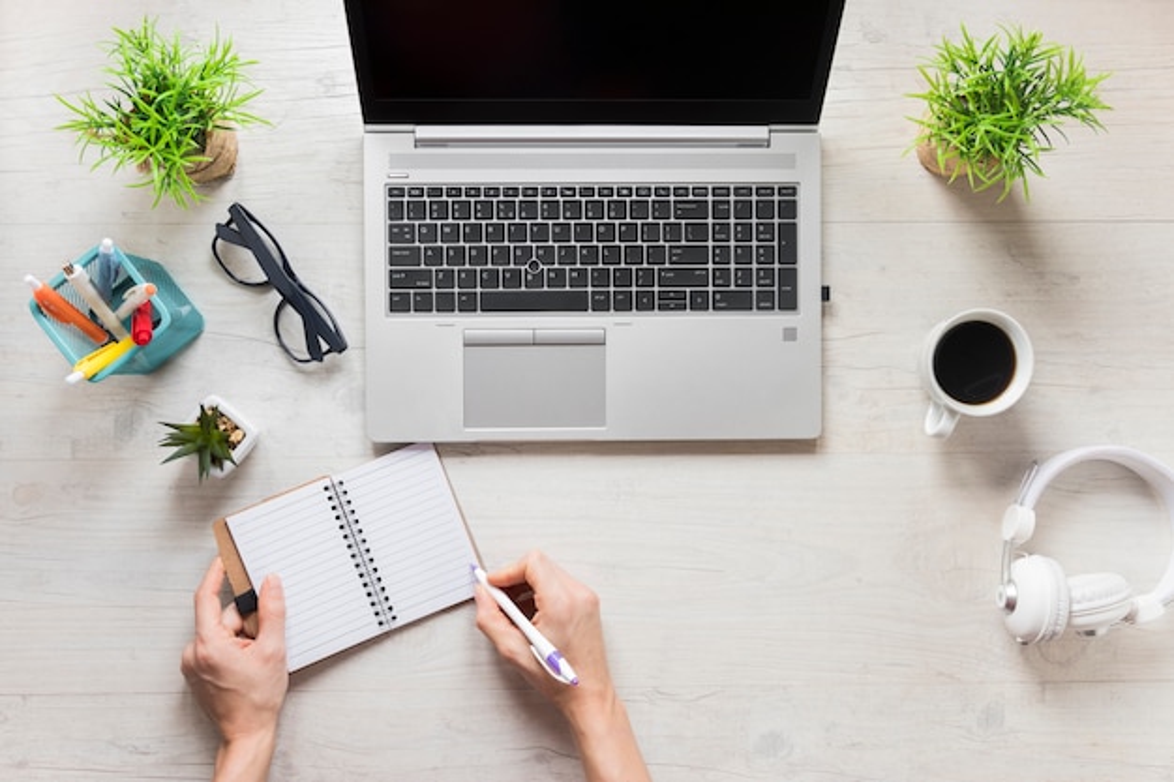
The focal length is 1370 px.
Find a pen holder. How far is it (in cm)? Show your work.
Position in the image: (164, 317)
Edges: (32, 315), (203, 317)
Apparent span = sqrt((203 - 32)^2 + (317 - 315)^2) = 171 px
Real span ≈ 13.1 cm
Depth = focal length * real span / apparent span = 1370 * 13.1 / 171 = 105.0 cm
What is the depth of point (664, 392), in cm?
107.0
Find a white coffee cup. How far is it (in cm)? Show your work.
Position in the image: (974, 368)
Edges: (925, 432), (1013, 319)
Apparent span = sqrt((1013 - 925)^2 + (432 - 319)^2) = 143 px
Real span ≈ 11.0 cm
Depth = focal length * real span / apparent span = 1370 * 11.0 / 143 = 105.4 cm
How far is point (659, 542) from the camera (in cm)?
109.2
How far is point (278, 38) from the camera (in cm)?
109.9
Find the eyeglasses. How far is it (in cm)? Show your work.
Position in the image: (282, 282)
Edges: (227, 220), (329, 353)
Apparent span = sqrt((329 - 227)^2 + (353 - 220)^2) = 168 px
Real span ≈ 13.1 cm
Depth = focal length * real span / apparent span = 1370 * 13.1 / 168 = 106.8 cm
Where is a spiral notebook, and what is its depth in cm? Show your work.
Position in the image: (353, 552)
Edges: (233, 586), (464, 522)
Apparent span = sqrt((464 - 233)^2 + (586 - 522)^2) = 240 px
Real span ≈ 19.0 cm
Depth = focal length * real span / apparent span = 1370 * 19.0 / 240 = 108.5 cm
